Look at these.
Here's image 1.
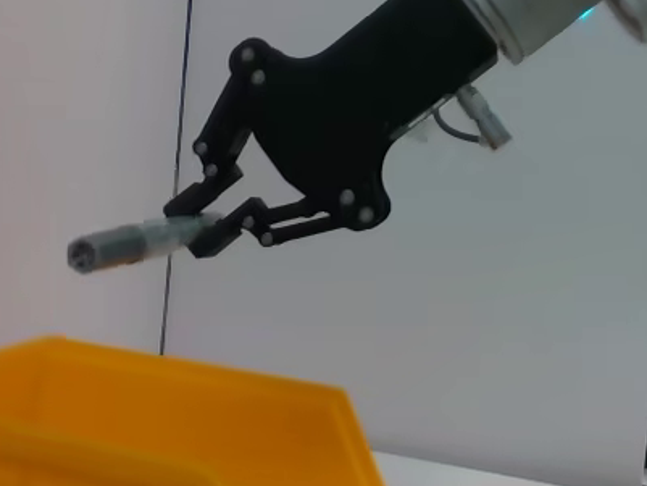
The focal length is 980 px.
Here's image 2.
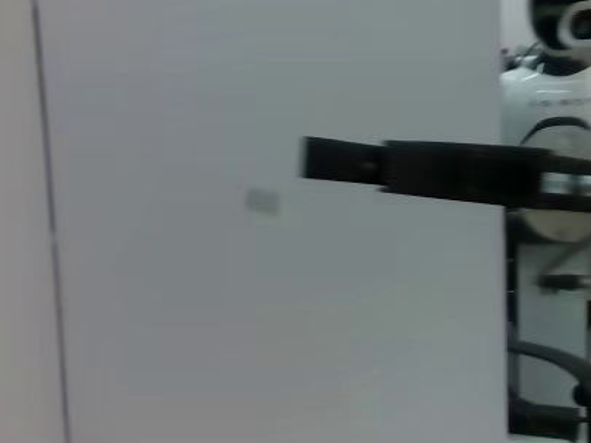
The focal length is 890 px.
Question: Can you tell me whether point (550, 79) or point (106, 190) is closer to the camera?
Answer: Of the two, point (550, 79) and point (106, 190), the one nearest the camera is point (106, 190).

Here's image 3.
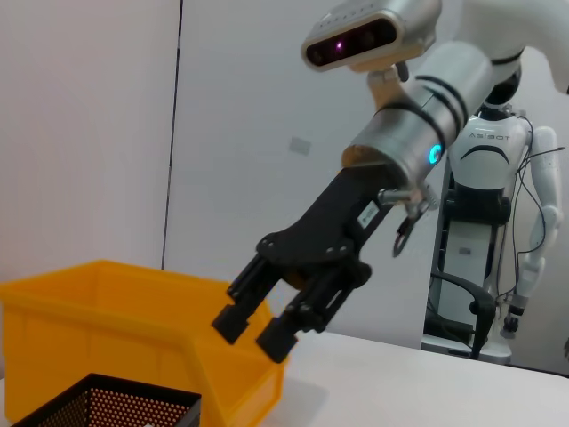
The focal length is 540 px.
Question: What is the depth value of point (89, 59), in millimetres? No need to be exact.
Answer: From the lens, point (89, 59) is about 628 mm away.

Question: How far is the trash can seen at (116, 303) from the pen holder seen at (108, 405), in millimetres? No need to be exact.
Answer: The vector from the trash can seen at (116, 303) to the pen holder seen at (108, 405) has a length of 235 mm.

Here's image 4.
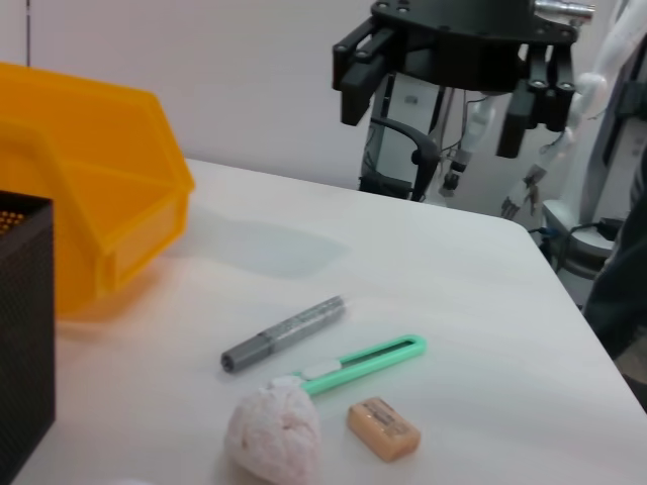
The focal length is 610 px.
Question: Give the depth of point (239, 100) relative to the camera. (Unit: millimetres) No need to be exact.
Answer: The camera is separated from point (239, 100) by 721 mm.

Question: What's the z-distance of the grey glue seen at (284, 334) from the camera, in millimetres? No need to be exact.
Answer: From the viewpoint of this photo, the grey glue seen at (284, 334) is 372 mm away.

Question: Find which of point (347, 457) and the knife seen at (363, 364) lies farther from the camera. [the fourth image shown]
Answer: Comparing how far point (347, 457) and the knife seen at (363, 364) are from the camera, the farther is the knife seen at (363, 364).

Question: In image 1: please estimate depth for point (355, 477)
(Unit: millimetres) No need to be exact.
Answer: As far as I can tell, point (355, 477) is 494 mm from the camera.

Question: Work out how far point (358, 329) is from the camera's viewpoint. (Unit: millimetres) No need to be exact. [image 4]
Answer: From the lens, point (358, 329) is about 415 mm away.

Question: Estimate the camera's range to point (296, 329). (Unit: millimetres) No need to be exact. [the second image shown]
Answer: The camera sees point (296, 329) at a depth of 786 mm.

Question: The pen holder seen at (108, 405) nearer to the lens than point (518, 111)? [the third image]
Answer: Yes.

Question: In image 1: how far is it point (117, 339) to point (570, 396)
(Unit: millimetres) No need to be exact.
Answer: Between point (117, 339) and point (570, 396), the distance is 358 mm.

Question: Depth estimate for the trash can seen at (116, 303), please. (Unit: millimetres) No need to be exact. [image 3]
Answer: The trash can seen at (116, 303) appears at a camera distance of 547 mm.

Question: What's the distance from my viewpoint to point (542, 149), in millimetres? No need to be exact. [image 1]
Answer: Looking through the camera, point (542, 149) is about 746 mm away.

